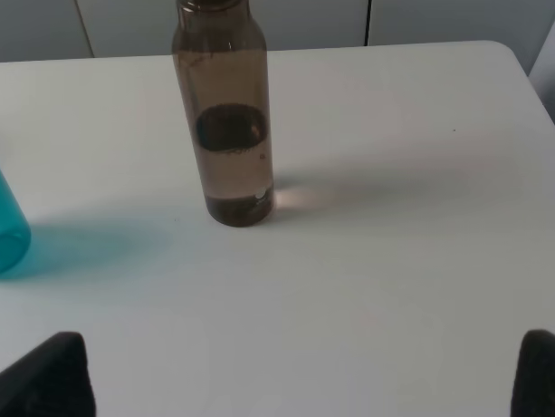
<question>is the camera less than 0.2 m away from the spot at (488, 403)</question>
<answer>No.</answer>
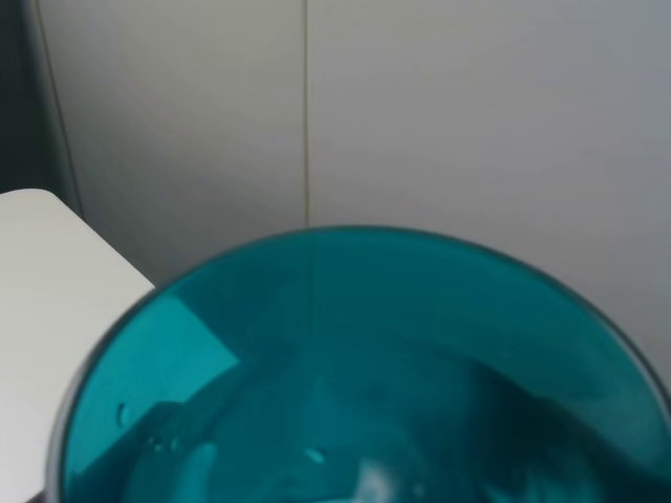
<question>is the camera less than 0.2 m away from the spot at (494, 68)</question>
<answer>No.</answer>
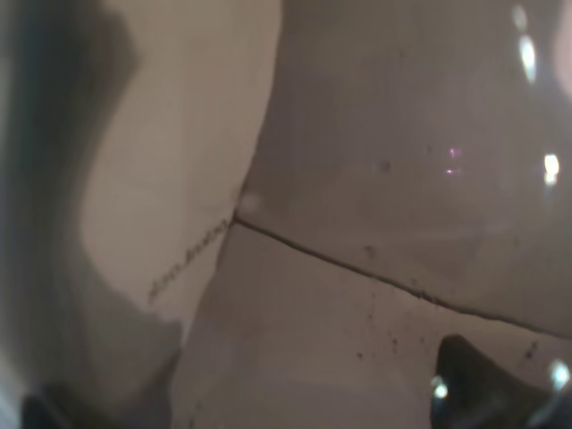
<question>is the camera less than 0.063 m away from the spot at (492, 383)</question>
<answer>No.</answer>
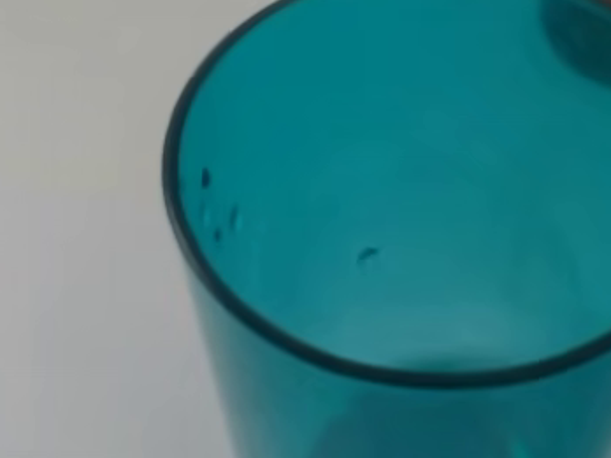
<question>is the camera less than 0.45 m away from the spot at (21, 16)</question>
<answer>Yes.</answer>
